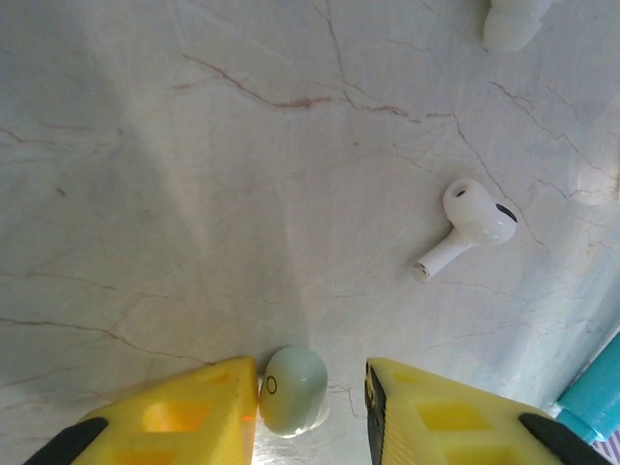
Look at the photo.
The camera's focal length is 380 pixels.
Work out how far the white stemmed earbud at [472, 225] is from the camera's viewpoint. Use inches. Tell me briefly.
4.1 inches from the camera.

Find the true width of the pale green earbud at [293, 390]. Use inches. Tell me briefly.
Approximately 0.6 inches.

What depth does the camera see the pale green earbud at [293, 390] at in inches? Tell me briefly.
Close to 3.4 inches.

